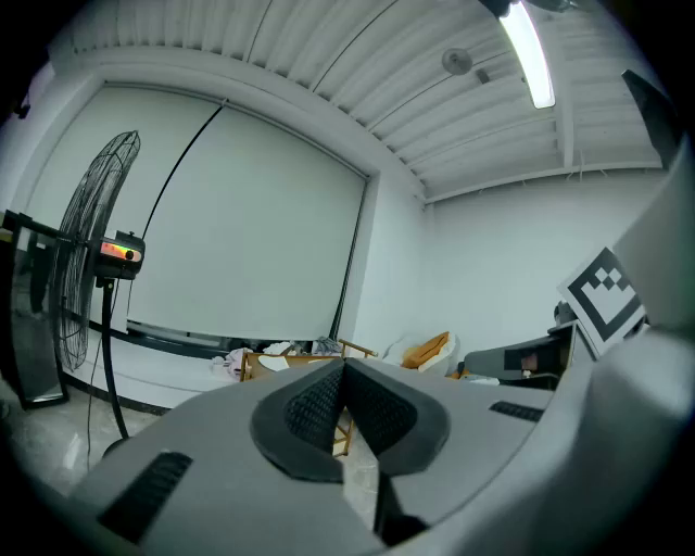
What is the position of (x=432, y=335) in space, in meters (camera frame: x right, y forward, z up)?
(1.015, 1.672, -0.614)

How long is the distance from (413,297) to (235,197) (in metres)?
2.017

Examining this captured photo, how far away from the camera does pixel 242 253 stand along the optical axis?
103.1 cm

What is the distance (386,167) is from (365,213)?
0.580m

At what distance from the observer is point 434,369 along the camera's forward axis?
109.8 centimetres

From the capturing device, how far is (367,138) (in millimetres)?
1309

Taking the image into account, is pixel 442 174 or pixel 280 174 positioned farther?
pixel 442 174

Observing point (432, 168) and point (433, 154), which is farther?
point (432, 168)

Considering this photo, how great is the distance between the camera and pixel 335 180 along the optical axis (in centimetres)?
143.9

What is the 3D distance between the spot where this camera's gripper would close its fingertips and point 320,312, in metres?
1.384

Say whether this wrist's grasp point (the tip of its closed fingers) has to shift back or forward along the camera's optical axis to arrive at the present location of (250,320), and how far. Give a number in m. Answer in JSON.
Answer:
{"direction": "forward", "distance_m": 0.982}

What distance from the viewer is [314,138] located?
1.238 metres

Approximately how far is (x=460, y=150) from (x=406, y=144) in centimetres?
55.7

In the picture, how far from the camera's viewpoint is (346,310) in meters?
1.505

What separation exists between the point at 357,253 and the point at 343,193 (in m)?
0.618

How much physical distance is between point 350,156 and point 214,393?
74.29 inches

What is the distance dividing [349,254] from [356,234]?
0.232 m

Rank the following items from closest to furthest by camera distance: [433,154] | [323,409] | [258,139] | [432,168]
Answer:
1. [323,409]
2. [258,139]
3. [433,154]
4. [432,168]

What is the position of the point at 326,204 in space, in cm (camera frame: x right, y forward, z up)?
(-15.1, 140.4, 69.3)

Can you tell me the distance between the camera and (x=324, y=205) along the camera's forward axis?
1.393 metres

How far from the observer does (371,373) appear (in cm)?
8.5

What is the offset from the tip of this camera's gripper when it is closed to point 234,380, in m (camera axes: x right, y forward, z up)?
(-0.712, 0.739, -0.593)

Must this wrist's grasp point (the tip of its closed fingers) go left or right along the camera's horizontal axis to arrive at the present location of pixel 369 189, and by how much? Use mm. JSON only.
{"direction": "right", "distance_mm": 275}

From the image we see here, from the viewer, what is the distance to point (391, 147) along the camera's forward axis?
1.443 meters

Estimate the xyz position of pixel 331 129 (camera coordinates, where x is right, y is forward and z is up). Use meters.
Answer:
(-0.099, 1.140, 1.335)

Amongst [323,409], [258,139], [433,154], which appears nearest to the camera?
[323,409]

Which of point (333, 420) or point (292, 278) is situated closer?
point (333, 420)
